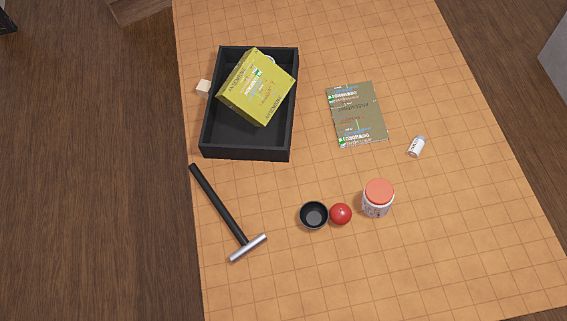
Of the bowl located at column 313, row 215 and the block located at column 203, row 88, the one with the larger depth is the block.
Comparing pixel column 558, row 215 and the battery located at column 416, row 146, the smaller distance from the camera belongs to the battery located at column 416, row 146.
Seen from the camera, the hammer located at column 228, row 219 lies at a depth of 120 centimeters.
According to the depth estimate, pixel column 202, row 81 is 141 centimeters from the camera.
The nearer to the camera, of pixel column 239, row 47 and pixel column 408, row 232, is pixel column 408, row 232.
